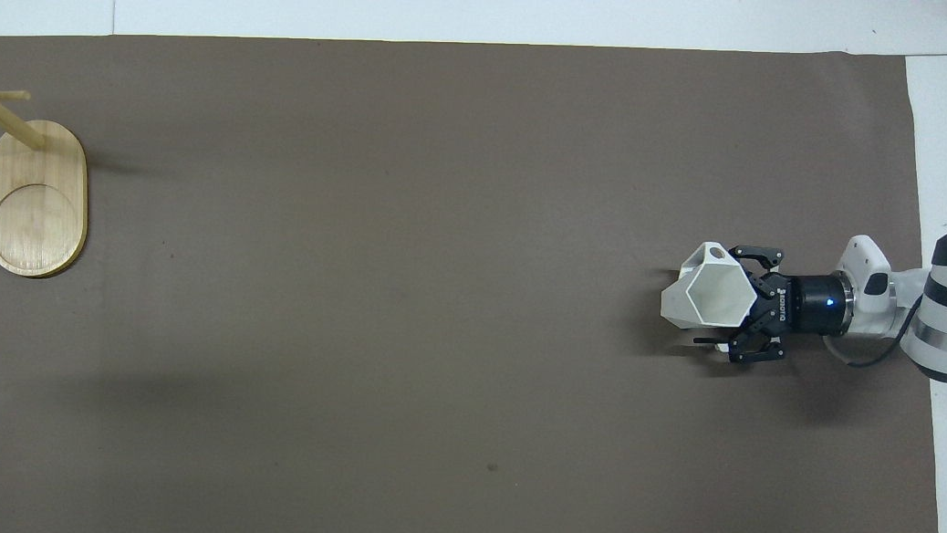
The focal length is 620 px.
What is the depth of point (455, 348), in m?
0.849
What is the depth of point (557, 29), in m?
0.891
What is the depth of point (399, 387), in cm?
84.5
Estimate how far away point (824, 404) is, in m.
0.845
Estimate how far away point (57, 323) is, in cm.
84.8
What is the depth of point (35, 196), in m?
0.854
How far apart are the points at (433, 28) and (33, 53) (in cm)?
57.3
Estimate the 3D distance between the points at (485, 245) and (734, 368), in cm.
37.6
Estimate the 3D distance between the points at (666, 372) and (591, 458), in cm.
15.6
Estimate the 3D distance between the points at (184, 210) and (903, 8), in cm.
106.9
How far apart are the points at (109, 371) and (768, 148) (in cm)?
97.0
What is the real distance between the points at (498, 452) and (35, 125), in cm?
76.8
